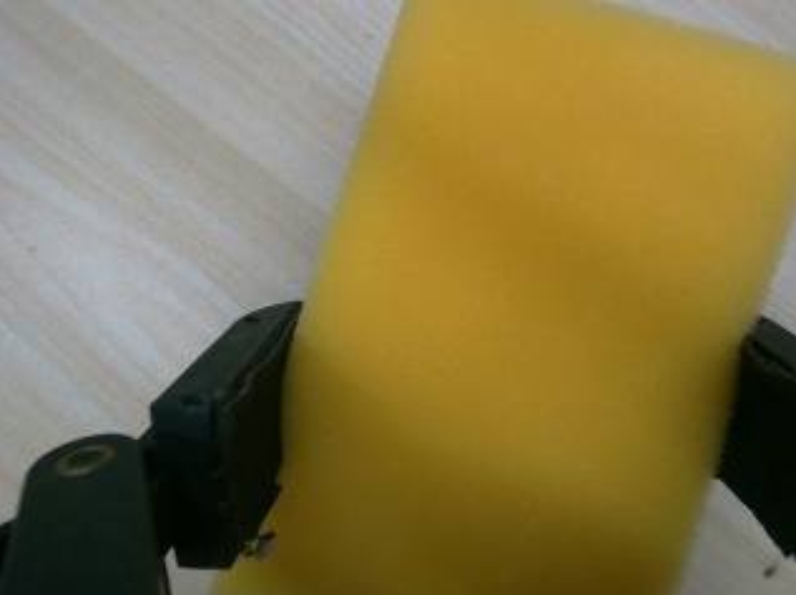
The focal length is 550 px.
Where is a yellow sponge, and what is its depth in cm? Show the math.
Pixel: (588, 136)
Endpoints: (320, 268), (729, 399)
Span in the image = √((729 - 320)² + (399 - 268)²) = 429 px
Real span ≈ 6.6 cm
Distance from the camera = focal length · real span / span in the image = 550 · 6.6 / 429 = 8.5 cm
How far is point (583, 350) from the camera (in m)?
0.080
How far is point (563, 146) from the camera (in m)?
0.080
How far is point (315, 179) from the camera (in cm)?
13.2
